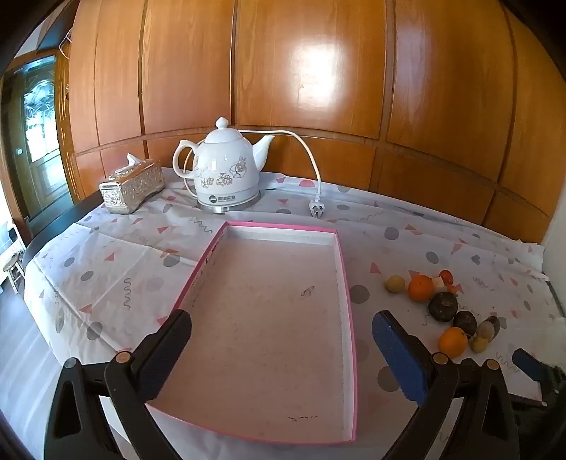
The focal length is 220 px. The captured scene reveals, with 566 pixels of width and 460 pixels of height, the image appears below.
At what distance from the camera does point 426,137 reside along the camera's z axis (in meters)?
0.389

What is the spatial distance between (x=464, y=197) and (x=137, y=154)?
1.103m

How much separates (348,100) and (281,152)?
21.9cm

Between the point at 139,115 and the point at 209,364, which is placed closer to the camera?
the point at 209,364

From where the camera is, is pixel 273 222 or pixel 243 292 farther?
pixel 273 222

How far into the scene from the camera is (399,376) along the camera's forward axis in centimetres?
6.8

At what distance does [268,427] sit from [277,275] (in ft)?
0.647

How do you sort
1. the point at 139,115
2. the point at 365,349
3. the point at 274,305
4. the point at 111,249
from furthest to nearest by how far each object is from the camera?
the point at 139,115 > the point at 111,249 > the point at 274,305 > the point at 365,349

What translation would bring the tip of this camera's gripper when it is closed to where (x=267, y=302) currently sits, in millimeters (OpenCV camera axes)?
(-17, 33, 130)

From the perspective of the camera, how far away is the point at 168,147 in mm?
604

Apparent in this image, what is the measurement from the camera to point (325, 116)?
443mm

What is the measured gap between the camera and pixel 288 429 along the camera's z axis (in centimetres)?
13.9

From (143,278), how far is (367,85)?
591 mm

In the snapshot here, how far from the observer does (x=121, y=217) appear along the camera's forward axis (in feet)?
1.463

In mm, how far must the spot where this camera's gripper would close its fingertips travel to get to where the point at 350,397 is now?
115

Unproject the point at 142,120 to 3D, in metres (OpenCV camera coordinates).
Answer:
(-0.492, -0.448, 0.560)

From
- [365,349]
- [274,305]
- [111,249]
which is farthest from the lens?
[111,249]

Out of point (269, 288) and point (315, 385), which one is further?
point (269, 288)

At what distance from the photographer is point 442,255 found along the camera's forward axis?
0.357 m

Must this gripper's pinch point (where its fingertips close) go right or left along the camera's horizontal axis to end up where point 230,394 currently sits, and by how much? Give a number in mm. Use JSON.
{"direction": "left", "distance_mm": 47}

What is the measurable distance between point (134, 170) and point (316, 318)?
554 mm

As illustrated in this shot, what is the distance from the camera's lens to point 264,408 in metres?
0.156

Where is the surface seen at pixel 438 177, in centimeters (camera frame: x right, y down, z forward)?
(40.6, -17.8, 43.3)

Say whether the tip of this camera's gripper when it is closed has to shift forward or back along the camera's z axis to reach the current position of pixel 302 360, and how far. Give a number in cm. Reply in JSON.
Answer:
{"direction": "forward", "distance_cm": 6.8}

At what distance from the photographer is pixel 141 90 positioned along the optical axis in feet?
1.608

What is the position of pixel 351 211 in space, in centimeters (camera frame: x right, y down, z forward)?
(15.9, -8.0, 46.9)

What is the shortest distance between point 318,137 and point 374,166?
0.157m
